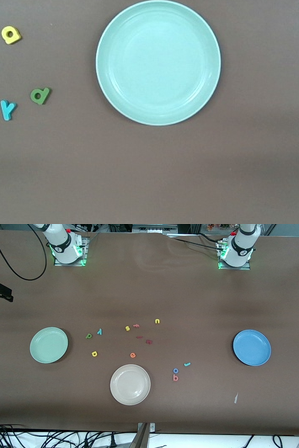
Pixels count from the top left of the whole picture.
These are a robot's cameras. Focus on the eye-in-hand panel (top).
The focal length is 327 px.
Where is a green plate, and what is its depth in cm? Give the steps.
Position in the image: (159, 63)
Edges: (95, 63), (221, 63)
Span in the image = 221 - 95 = 126 px
Real span: about 20.0 cm
Distance from the camera = focal length * real span / span in the image = 327 * 20.0 / 126 = 51.9 cm
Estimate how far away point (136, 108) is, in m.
0.55
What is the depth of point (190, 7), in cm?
52.2
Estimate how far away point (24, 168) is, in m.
0.58
